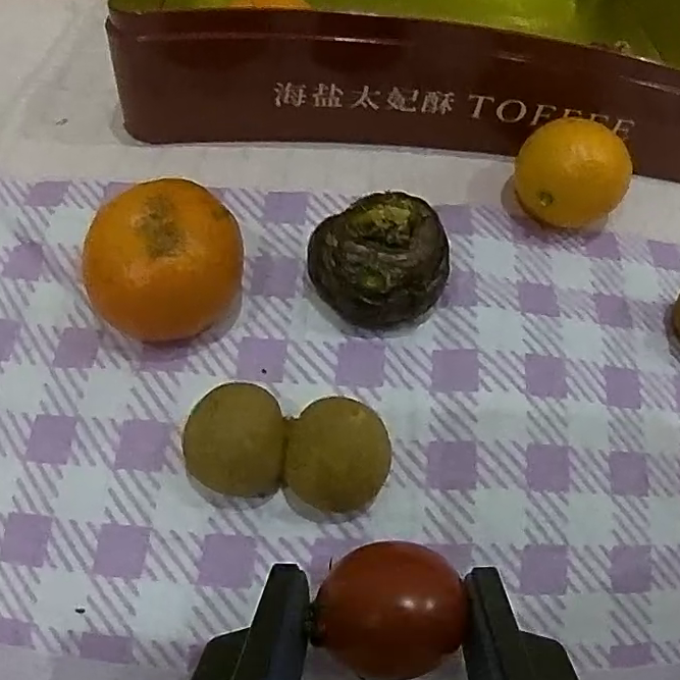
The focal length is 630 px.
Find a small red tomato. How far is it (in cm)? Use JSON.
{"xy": [391, 606], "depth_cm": 10.3}
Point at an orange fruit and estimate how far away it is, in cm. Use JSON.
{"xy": [160, 265], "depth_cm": 13.3}
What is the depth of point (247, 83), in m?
0.167
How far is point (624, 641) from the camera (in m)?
0.145
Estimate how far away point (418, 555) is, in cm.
11.2
